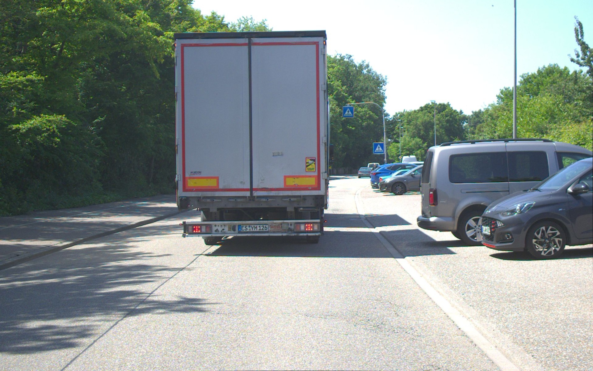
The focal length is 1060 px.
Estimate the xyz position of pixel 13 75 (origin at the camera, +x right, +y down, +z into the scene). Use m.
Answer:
(-8.82, -3.31, 33.19)

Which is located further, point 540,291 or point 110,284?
point 110,284

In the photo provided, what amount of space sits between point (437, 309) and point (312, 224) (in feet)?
21.6

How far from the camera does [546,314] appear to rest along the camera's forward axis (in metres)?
10.5

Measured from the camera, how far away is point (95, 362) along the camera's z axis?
8160 millimetres

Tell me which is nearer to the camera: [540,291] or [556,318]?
[556,318]

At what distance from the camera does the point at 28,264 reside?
17.7 meters

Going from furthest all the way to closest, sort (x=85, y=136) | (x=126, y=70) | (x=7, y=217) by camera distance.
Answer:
(x=126, y=70) → (x=85, y=136) → (x=7, y=217)

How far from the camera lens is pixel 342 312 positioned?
11.0m

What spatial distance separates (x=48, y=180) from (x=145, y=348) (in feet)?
96.4

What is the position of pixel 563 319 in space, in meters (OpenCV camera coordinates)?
(2.60, 1.31, 10.20)

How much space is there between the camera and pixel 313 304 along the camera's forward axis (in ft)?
37.5

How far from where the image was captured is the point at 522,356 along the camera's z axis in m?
8.59

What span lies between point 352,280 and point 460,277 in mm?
1440

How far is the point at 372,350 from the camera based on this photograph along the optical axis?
876 centimetres

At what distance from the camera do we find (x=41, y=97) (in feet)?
121

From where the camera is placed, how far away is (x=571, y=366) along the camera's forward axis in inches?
314

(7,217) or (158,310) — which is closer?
(158,310)

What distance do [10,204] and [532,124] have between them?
2842 centimetres

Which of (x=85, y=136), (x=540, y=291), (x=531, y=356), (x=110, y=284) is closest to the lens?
(x=531, y=356)

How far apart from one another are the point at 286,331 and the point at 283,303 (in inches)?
71.8

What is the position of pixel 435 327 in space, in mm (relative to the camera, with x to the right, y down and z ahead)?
(1330, 1372, 10008)

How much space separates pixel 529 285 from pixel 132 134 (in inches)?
1526
